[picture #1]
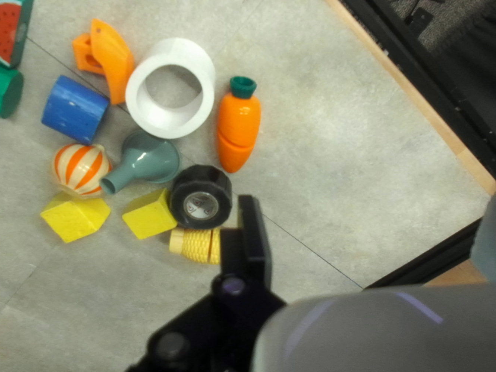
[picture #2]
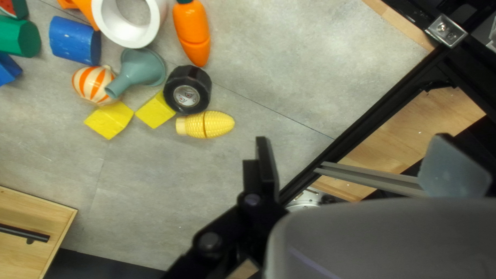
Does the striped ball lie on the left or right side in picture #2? left
